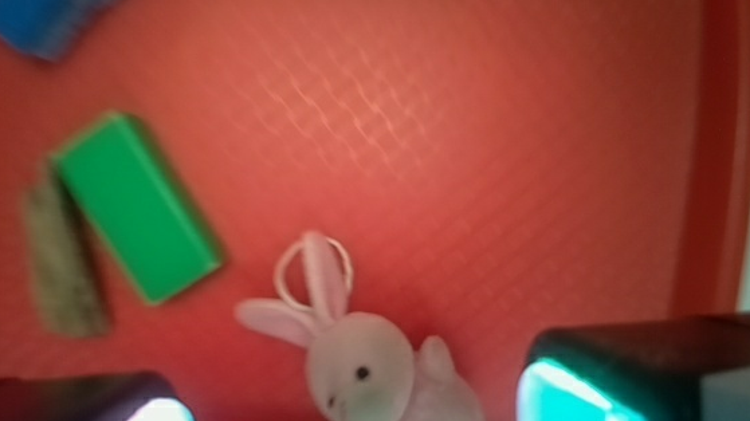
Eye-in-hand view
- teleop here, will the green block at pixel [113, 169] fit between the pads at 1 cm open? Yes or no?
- No
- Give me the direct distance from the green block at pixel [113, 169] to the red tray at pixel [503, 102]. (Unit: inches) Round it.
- Approx. 5 in
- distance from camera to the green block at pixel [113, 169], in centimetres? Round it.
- Approx. 14 cm
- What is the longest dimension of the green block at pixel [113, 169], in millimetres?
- Approx. 60 mm
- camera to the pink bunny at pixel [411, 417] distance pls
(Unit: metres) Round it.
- Approx. 0.14 m
